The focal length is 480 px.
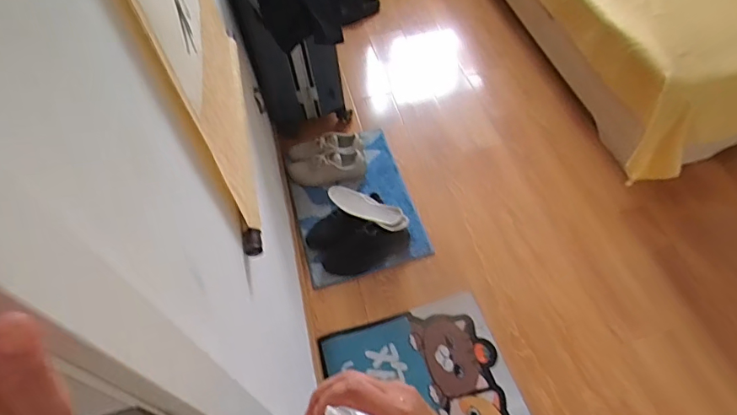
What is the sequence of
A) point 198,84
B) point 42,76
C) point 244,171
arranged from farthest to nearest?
1. point 244,171
2. point 198,84
3. point 42,76

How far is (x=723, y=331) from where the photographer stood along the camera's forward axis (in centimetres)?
136.1

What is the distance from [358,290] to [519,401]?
1.854ft

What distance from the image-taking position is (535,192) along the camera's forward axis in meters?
1.634

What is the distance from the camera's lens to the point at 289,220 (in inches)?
59.62

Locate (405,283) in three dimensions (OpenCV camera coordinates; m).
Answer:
(0.120, 0.250, 1.562)

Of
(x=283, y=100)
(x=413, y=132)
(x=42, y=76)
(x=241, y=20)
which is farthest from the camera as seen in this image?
(x=413, y=132)

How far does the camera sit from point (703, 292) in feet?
4.738

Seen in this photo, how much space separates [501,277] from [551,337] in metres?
0.229

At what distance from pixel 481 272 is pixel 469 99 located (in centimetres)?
82.3

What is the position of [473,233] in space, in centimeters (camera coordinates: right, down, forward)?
(35.4, 8.7, 160.5)

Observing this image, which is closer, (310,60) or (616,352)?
(616,352)

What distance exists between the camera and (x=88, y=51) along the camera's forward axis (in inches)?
14.79

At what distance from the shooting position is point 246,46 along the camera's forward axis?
1.521m

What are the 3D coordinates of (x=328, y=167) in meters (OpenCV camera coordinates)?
(-0.148, -0.148, 1.761)

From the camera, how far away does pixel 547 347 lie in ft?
4.494

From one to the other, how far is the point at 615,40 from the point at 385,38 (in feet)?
3.935

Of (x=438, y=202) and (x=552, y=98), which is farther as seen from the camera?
(x=552, y=98)

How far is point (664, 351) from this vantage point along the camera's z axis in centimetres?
132.4

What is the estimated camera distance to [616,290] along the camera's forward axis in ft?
4.816

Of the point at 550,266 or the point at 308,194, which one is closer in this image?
the point at 550,266

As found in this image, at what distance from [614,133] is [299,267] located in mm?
1213

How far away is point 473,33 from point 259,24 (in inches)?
45.04
